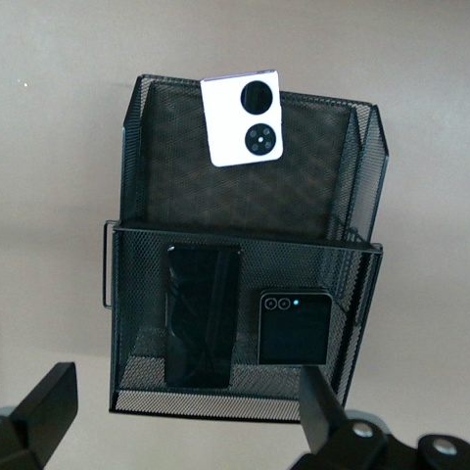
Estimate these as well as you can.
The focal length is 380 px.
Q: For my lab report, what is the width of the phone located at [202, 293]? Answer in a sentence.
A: The phone located at [202, 293] has a width of 0.069 metres.
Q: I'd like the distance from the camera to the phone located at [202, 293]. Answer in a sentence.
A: Looking through the camera, the phone located at [202, 293] is about 0.363 metres away.
